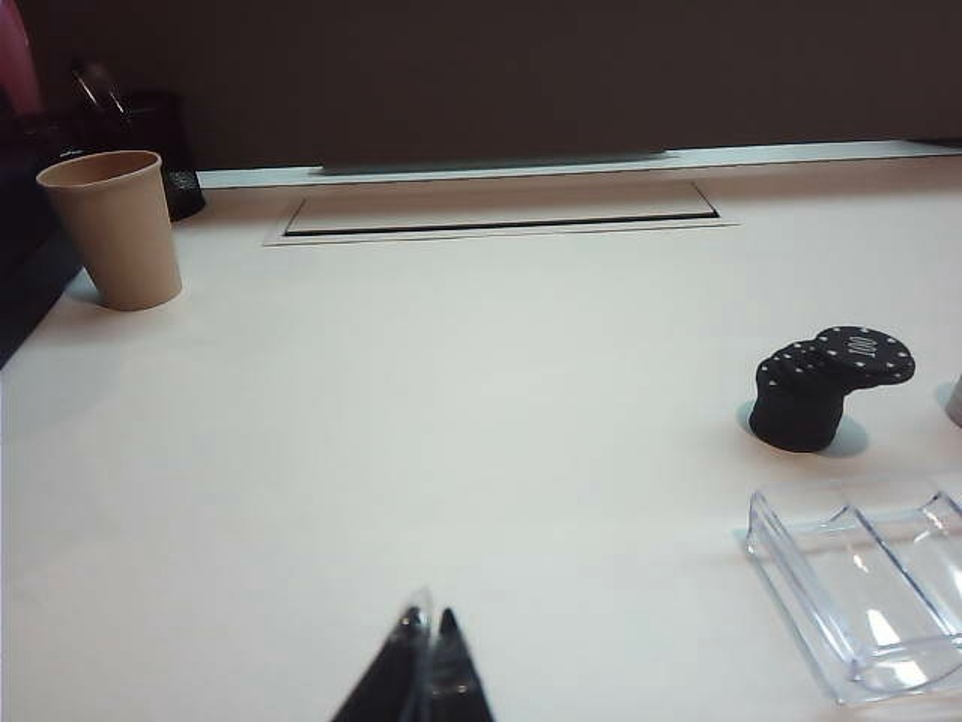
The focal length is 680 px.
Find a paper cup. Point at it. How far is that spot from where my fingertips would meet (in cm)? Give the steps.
Where the fingertips would meet: pixel (427, 636), depth ~ 9.5 cm
Paper cup: pixel (108, 202), depth ~ 43.1 cm
Ahead = object depth - fingertip depth = 43.1 - 9.5 = 33.6 cm
Right of the fingertips ~ -23.3 cm
Down from the fingertips ~ -13.9 cm
Total distance = sqrt(ahead**2 + right**2 + down**2) = sqrt(33.6**2 + (-23.3)**2 + (-13.9)**2) = 43.2 cm
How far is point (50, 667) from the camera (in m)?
0.245
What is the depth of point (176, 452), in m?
0.346
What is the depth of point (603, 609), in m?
0.257
